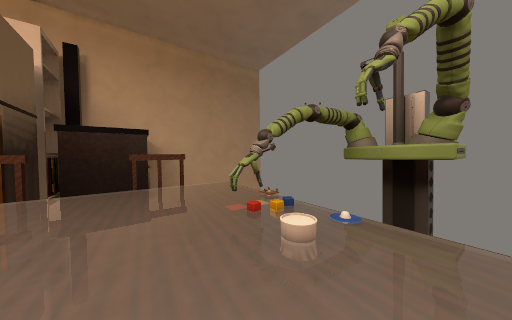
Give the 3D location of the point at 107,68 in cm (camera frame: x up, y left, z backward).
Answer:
(150.1, 243.6, -295.8)

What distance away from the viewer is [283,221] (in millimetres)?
526

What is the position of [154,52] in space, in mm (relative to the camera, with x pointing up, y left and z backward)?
(1986, 1875, -3331)

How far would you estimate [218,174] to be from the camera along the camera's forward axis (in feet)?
13.316

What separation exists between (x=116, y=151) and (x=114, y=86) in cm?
153.2

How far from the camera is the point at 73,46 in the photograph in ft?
8.262

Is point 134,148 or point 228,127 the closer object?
point 134,148

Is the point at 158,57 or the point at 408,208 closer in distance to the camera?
the point at 408,208

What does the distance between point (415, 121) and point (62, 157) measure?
318.9cm

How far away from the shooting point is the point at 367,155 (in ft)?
3.511

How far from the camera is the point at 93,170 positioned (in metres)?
2.087

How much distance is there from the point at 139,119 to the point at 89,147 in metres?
1.295

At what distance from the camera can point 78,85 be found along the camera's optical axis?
2.551 m

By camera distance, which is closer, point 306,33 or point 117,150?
point 117,150

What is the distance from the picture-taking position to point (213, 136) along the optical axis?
13.069 feet

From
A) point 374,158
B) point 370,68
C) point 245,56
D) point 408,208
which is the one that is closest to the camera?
point 370,68

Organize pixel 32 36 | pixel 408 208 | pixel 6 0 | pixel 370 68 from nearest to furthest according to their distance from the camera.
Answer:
pixel 370 68, pixel 408 208, pixel 32 36, pixel 6 0

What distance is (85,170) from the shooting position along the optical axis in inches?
80.66

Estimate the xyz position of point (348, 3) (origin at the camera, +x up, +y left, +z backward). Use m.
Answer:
(2.278, -1.347, -2.625)

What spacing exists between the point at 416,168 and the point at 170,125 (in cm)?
363.5

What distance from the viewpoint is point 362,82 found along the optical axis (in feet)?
1.665

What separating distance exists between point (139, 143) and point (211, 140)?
1.722m

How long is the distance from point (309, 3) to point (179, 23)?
206.5 cm
